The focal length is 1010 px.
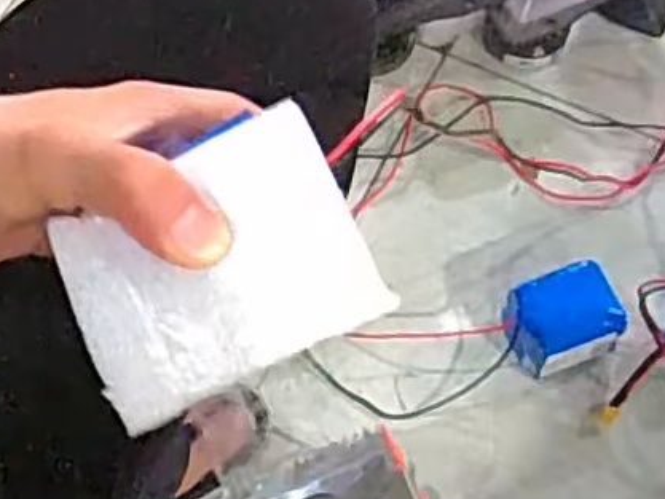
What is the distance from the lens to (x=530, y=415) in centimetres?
81.5

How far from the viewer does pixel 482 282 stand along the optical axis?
0.888 metres

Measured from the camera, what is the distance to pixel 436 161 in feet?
2.965

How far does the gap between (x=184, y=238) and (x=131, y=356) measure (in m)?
0.037

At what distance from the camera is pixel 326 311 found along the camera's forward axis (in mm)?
293

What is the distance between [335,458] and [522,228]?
0.629 meters

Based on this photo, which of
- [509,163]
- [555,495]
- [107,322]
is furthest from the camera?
[509,163]

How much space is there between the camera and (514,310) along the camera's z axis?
79.7 centimetres

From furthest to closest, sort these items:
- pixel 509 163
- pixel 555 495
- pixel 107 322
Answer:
pixel 509 163 > pixel 555 495 > pixel 107 322

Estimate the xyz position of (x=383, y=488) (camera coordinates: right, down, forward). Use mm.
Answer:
(15, 69, 289)

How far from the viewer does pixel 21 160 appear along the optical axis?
0.950ft

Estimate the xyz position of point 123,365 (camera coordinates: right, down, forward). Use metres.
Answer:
(-0.060, 0.033, 0.286)

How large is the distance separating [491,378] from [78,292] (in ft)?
1.912

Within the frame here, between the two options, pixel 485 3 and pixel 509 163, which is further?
pixel 509 163

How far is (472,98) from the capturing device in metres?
0.942

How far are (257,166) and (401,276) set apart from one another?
59.0cm

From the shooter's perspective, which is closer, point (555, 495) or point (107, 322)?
point (107, 322)

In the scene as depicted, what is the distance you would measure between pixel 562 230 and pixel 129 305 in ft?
2.190

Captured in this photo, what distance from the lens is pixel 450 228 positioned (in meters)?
0.891

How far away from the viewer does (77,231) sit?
0.943 feet

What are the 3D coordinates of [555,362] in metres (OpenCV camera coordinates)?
(0.175, 0.089, 0.798)

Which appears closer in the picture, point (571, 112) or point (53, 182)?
point (53, 182)

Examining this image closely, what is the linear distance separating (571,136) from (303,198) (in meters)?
0.687
